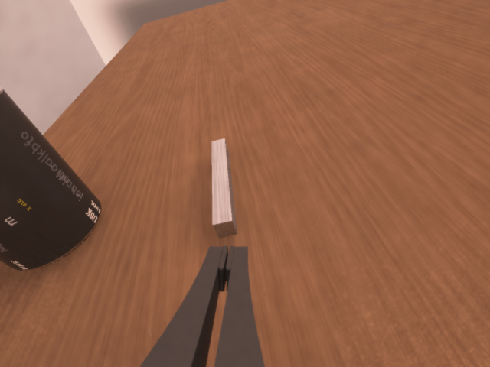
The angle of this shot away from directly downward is 49°.
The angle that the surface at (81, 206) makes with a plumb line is 0°.
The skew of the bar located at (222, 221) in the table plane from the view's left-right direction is 84°.
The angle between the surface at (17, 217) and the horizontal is 90°.
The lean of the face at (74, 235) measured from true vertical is 0°.
